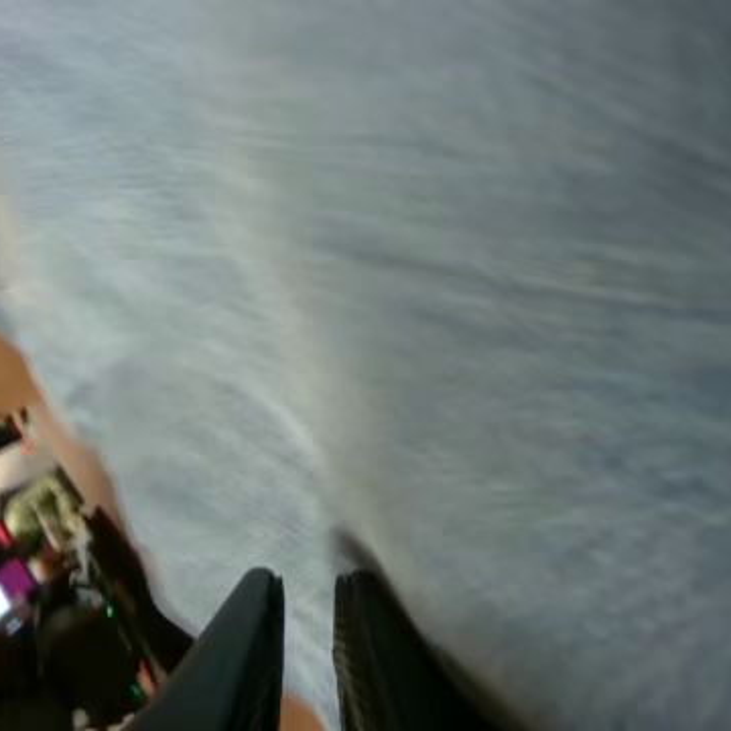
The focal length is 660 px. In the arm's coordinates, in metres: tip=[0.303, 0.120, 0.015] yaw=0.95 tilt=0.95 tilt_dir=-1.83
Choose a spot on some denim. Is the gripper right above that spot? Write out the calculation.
Denim: pixel (463, 281)
Going straight down, the gripper lands at: (363, 563)
Error right in the image ≈ 0.000 m
Error up in the image ≈ 0.047 m
Image right, in the arm's axes = (cos(yaw), sin(yaw)) = (cos(0.95), sin(0.95)) = (0.582, 0.813)
Image up, in the arm's axes = (-sin(yaw), cos(yaw)) = (-0.813, 0.582)
Move = error right · image right + error up · image up = 0.000 · (0.582, 0.813) + 0.047 · (-0.813, 0.582) = (-0.038, 0.027) m
Goal = tip + move = (0.303, 0.120) + (-0.038, 0.027) = (0.265, 0.147) m
Distance to move = √((-0.038)² + 0.027²) = 0.047 m
Lined up (within 0.02 m)? 0.047 ≥ 0.02, so no
